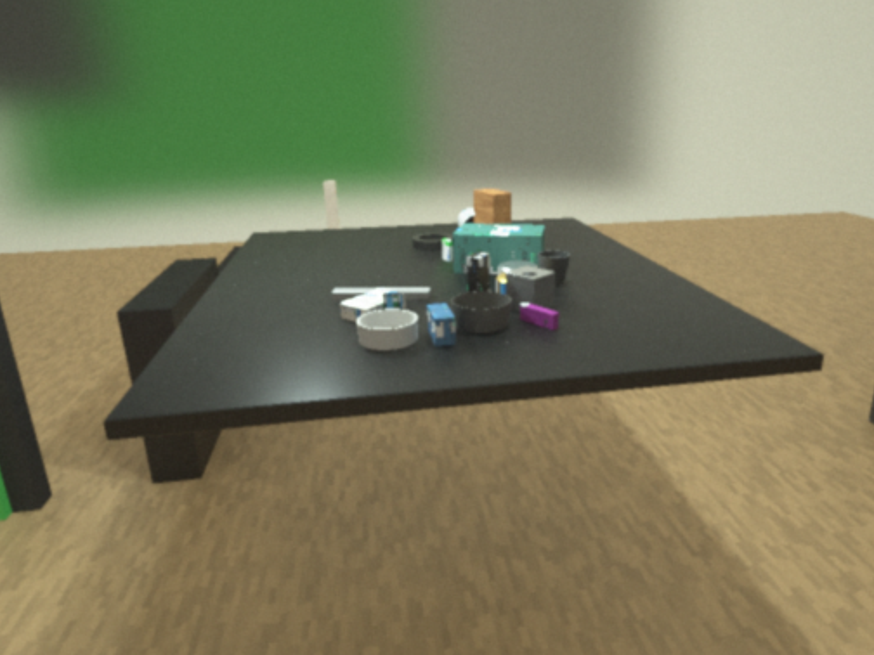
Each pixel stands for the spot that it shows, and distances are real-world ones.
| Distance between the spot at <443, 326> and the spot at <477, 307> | 15.9 cm |
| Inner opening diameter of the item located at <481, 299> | 10.0 cm |
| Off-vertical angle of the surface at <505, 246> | 0° |
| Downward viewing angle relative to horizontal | 20° |
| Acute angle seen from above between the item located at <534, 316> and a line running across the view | 51° |
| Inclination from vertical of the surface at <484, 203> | 1° |
